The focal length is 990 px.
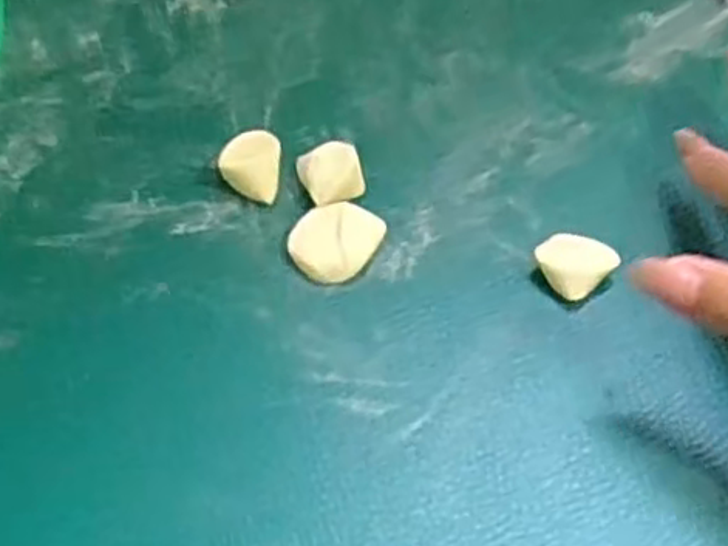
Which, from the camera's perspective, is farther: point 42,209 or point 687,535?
point 42,209

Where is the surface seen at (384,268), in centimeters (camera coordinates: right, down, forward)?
(0.7, -0.2, 36.4)

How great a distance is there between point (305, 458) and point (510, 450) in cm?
6.8

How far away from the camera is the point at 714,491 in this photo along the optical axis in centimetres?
32.4

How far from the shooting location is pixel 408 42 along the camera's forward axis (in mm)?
422

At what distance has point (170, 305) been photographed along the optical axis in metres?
0.358

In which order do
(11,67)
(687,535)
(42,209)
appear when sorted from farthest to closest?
(11,67) → (42,209) → (687,535)

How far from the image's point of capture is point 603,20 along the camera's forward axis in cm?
42.5

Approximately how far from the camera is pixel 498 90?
0.408 m

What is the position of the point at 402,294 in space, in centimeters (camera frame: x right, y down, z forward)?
(1.4, 0.8, 35.9)

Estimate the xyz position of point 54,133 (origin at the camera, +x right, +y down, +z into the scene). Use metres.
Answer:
(-0.124, -0.056, 0.397)

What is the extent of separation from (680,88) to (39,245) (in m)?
0.260

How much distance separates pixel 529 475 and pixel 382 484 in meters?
0.048

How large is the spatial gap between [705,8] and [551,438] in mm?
209

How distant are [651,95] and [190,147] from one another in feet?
0.611

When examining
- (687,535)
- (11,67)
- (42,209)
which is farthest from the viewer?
(11,67)

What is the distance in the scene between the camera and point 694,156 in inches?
13.95

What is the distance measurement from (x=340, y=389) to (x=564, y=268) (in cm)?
9.0

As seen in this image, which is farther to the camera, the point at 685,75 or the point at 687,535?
the point at 685,75

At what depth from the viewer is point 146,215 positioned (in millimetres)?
378

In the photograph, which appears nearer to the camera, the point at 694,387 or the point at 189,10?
the point at 694,387

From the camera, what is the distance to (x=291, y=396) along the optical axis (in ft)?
1.115

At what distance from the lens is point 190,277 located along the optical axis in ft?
1.194
